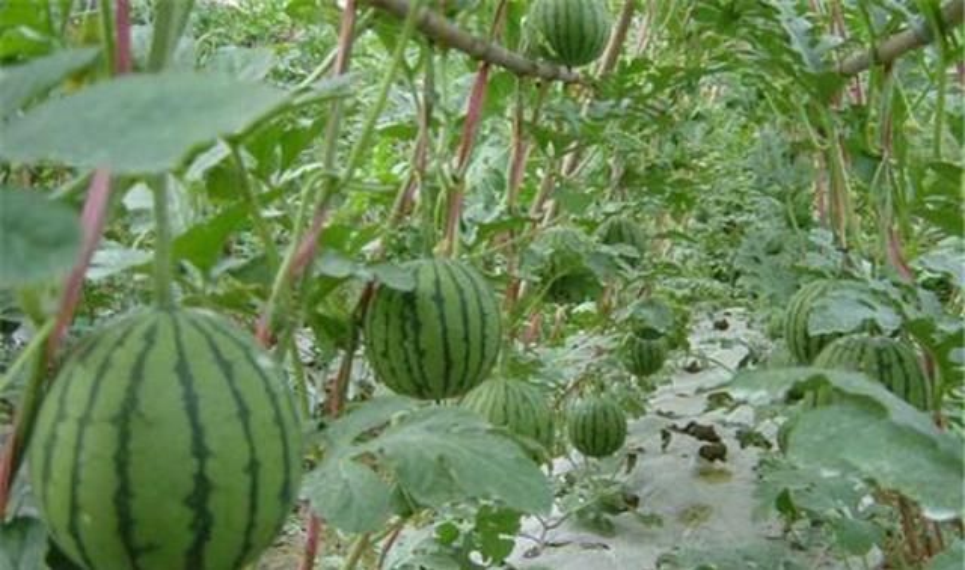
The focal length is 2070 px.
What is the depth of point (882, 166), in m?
2.79
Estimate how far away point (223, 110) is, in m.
1.11
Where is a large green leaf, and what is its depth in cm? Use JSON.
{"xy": [867, 435], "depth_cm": 147.7}
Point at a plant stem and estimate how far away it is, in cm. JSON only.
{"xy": [162, 245], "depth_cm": 157.7}
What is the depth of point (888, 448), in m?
1.48
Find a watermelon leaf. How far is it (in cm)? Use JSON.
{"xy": [460, 460], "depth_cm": 168.6}
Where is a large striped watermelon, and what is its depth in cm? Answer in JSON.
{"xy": [435, 330], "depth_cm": 228.7}
